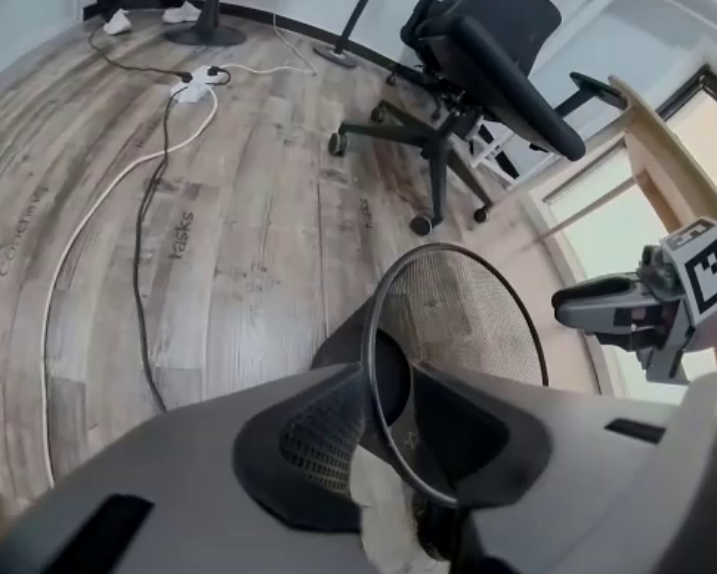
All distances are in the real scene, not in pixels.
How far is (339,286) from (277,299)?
0.406ft

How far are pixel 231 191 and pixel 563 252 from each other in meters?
1.670

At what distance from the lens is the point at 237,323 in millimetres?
349

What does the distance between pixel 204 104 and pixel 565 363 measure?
1609 mm

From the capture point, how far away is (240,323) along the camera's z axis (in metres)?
0.351

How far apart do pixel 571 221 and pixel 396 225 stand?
1208 mm

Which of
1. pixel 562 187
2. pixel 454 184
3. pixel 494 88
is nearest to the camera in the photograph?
pixel 494 88

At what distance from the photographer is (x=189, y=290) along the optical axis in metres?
0.331

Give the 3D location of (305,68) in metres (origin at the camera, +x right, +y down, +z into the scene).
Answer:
(-0.297, -1.022, 0.763)

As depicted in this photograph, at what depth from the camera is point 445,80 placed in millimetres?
510

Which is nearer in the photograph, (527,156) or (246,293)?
(246,293)

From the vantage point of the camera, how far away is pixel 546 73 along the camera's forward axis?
79.5 centimetres

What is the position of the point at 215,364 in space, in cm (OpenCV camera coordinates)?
(-21.7, 12.1, 31.2)

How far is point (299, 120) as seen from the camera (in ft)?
1.963

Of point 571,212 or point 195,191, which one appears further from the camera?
point 571,212

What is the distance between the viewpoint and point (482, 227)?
821mm

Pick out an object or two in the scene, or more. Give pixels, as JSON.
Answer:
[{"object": "white cable", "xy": [48, 306]}, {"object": "black office chair", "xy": [491, 40]}, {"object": "black cable", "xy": [136, 268]}]

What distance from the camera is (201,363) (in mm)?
304
